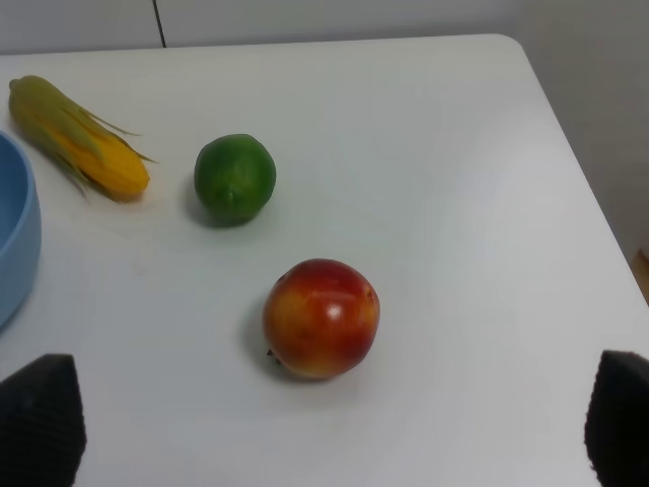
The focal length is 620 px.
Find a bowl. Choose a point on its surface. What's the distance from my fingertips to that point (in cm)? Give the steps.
Where the fingertips would meet: at (339, 398), depth ≈ 12.0 cm
Bowl: at (21, 225), depth ≈ 39.2 cm
Ahead = object depth - fingertip depth = 39.2 - 12.0 = 27.2 cm
Right of the fingertips ≈ -19.4 cm
Down from the fingertips ≈ -4.1 cm
Distance = sqrt(ahead^2 + right^2 + down^2) = sqrt(27.2^2 + (-19.4)^2 + (-4.1)^2) = 33.7 cm
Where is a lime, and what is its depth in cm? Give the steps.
Position in the image: (235, 175)
Opposite edges: (216, 139), (254, 215)
Apparent size = sqrt((254 - 216)^2 + (215 - 139)^2) = 85 px
Physical size ≈ 6.8 cm
Distance from the camera = focal length * physical size / apparent size = 620 * 6.8 / 85 = 49.6 cm
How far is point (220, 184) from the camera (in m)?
0.48
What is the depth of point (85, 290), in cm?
47.9
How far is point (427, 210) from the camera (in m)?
0.54
